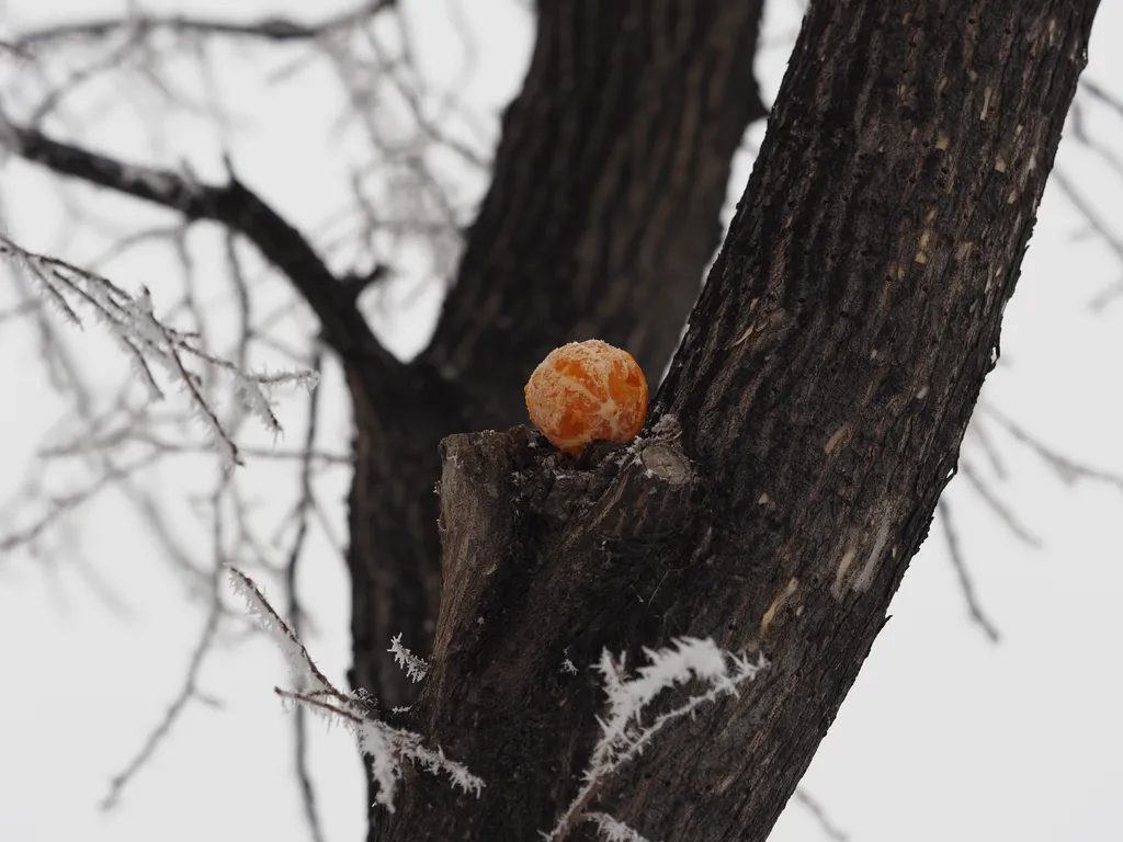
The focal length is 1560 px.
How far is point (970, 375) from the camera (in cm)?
66.9
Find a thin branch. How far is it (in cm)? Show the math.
Position in the image: (176, 703)
Edges: (110, 808), (216, 503)
Size in pixels = √((216 - 110)² + (808 - 503)²) = 323 px
Actual size ≈ 20.2 cm
Depth = focal length · actual size / size in pixels = 1560 · 20.2 / 323 = 97.6 cm
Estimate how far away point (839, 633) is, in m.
0.65
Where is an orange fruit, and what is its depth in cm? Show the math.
Position in the image: (588, 395)
Edges: (526, 402), (646, 388)
Size in pixels = √((646 - 526)² + (402 - 388)²) = 121 px
Actual size ≈ 5.4 cm
Depth = focal length · actual size / size in pixels = 1560 · 5.4 / 121 = 69.6 cm
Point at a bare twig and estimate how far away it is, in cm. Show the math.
Position in the image: (965, 573)
Edges: (939, 502), (991, 643)
Size in pixels = √((991 - 939)² + (643 - 502)²) = 150 px
Actual size ≈ 10.6 cm
Depth = focal length · actual size / size in pixels = 1560 · 10.6 / 150 = 110.2 cm
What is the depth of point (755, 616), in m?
0.64
